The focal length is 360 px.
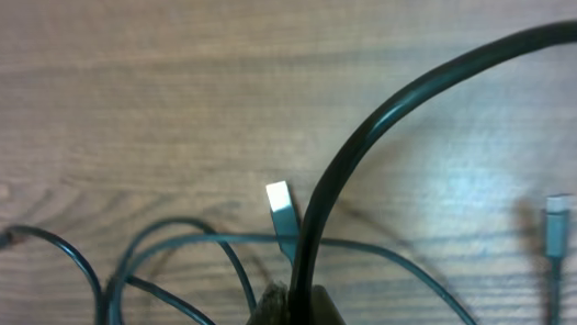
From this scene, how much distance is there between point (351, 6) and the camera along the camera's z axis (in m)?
0.22

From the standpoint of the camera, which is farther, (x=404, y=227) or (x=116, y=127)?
(x=116, y=127)

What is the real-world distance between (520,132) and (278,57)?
5.71 inches

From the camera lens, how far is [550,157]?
17.7 cm

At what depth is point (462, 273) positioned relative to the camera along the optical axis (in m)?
0.18

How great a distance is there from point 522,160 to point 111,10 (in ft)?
0.95

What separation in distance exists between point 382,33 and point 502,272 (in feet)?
0.48

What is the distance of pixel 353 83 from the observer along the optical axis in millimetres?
210

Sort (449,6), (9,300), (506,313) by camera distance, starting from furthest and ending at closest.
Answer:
(9,300) > (449,6) > (506,313)

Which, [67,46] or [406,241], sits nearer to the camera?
[406,241]

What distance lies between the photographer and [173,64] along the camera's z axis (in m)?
0.25

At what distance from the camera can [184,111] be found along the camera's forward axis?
9.48 inches

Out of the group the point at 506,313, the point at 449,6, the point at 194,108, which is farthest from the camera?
the point at 194,108

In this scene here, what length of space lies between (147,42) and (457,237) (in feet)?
0.78

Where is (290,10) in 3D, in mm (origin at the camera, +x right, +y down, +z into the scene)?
(1, -96, 227)

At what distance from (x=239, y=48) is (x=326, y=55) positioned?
0.190 ft

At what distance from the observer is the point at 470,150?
0.617 feet

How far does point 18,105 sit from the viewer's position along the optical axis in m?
0.28

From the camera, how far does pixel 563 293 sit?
0.553 ft

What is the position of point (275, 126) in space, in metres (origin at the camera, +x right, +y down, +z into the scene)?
(-0.007, -0.022, 0.221)

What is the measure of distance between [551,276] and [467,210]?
0.05 metres

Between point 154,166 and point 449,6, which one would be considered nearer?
point 449,6

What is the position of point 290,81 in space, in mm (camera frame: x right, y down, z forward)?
(1, -50, 222)
